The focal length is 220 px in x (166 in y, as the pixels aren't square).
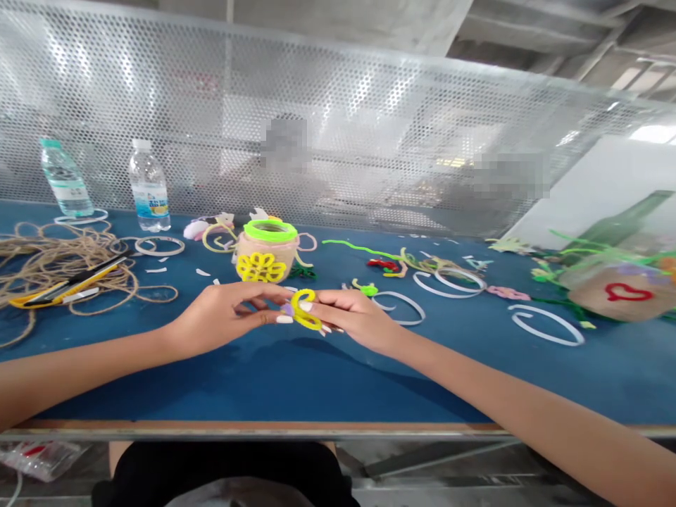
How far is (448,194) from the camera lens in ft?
3.975

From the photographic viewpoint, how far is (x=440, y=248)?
0.790 m

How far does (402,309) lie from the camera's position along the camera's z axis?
1.294 ft

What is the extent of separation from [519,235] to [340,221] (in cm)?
58.7

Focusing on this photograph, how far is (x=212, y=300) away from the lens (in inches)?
6.72

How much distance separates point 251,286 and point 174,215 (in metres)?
0.551

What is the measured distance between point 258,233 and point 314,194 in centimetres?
59.2

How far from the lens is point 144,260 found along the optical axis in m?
0.310

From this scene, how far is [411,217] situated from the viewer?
991mm

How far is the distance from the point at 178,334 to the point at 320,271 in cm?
31.6

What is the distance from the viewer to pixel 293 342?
0.854ft

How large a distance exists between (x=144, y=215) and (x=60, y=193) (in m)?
0.229

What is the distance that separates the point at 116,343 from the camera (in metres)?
0.129

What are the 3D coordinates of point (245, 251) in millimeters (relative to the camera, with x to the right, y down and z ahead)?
(-129, -3, 297)

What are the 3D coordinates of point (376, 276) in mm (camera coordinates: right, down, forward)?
(70, 62, 489)

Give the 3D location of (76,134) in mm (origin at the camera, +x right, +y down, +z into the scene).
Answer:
(-661, -421, 410)

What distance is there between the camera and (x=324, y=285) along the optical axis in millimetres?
402

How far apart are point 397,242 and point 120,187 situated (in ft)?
2.702
